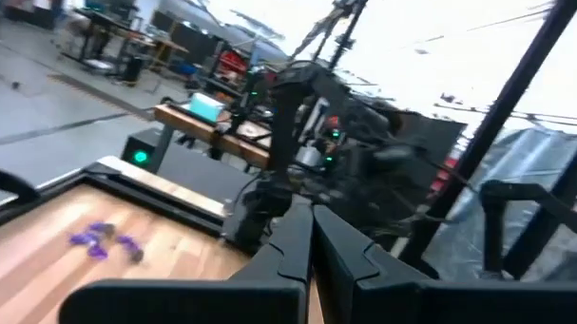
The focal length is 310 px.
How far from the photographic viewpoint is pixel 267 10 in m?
5.00

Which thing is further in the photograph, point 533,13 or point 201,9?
point 201,9

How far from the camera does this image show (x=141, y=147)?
205.0cm

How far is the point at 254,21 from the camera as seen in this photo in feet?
16.57

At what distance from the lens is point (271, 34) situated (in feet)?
16.65

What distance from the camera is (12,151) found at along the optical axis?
2151mm

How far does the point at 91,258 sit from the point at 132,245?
7.5 cm

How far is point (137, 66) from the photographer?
522.2cm

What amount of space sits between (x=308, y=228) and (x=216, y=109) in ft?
6.47

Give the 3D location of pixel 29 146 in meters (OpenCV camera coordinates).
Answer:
(-1.968, -0.116, 2.301)

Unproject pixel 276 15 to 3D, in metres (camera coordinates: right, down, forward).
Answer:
(-0.201, -2.378, 5.017)

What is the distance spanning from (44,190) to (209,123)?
50.52 inches

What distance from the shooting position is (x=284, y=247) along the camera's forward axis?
0.233 feet

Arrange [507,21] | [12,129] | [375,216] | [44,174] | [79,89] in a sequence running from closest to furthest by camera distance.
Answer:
[375,216] → [44,174] → [12,129] → [507,21] → [79,89]

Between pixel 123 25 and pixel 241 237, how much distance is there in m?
5.60

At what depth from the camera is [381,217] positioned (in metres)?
0.48

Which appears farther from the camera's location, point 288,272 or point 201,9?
point 201,9

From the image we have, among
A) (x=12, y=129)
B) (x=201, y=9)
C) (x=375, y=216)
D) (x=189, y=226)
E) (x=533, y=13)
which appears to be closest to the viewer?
(x=375, y=216)

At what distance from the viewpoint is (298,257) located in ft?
0.22

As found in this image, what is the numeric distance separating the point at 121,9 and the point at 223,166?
15.817 ft

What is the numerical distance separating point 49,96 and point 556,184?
15.395ft

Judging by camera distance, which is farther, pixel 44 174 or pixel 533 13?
pixel 533 13

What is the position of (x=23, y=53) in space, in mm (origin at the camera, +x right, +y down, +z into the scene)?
(-3724, -1521, 4269)
